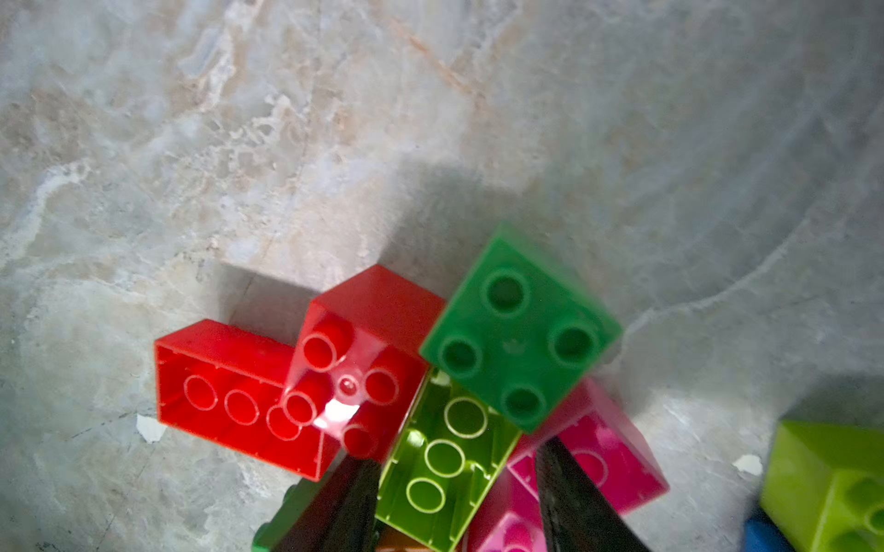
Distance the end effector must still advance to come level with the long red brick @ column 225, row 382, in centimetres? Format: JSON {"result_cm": 1.8}
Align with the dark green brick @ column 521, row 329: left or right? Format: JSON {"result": "right"}
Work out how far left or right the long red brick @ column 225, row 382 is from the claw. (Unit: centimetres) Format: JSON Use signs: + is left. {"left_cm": 8.0}
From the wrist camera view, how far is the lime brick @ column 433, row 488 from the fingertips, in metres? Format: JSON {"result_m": 0.011}
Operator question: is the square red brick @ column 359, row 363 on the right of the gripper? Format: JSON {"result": false}
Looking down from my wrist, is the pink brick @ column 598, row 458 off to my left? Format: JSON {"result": false}
